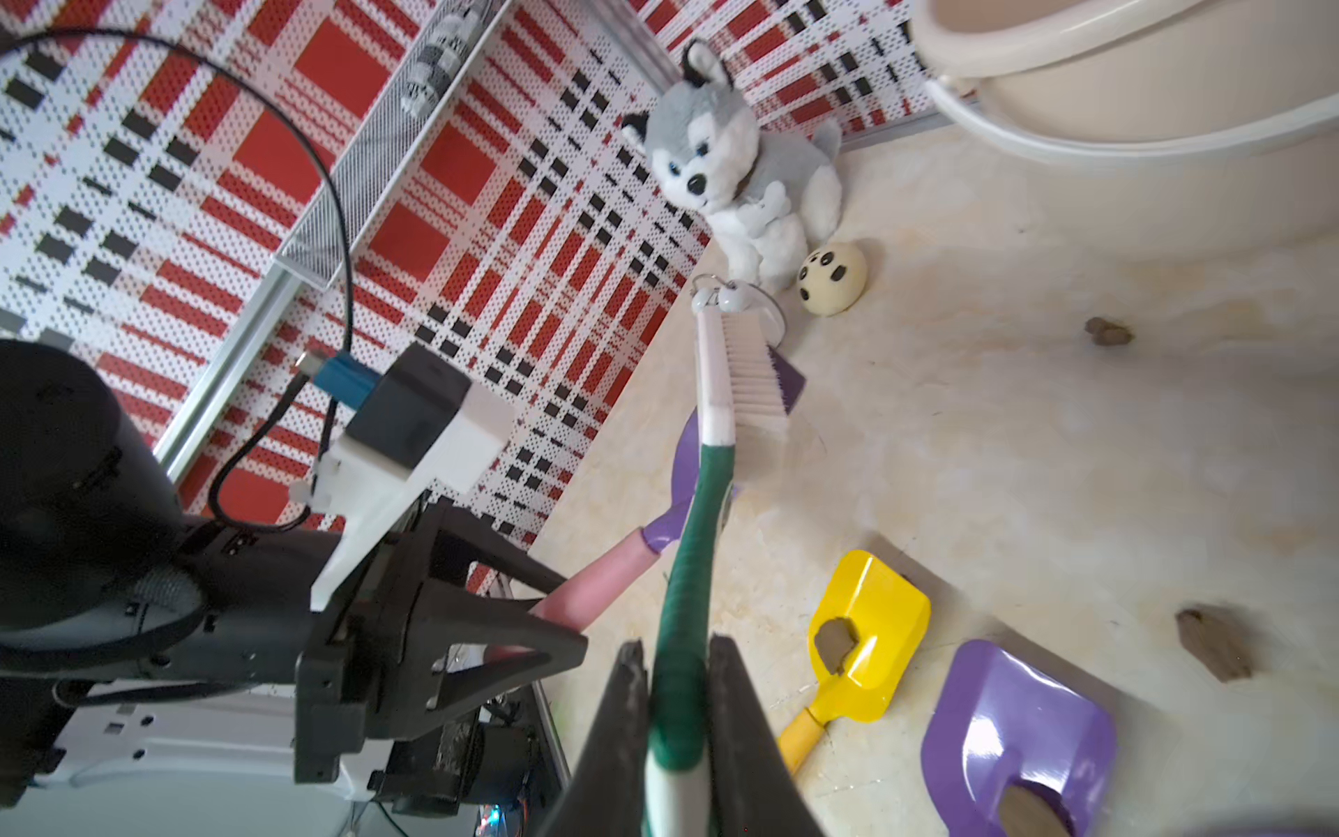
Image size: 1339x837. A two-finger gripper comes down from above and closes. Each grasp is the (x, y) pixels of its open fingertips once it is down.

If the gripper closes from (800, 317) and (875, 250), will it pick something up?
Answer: Yes

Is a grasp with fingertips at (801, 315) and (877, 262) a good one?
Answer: Yes

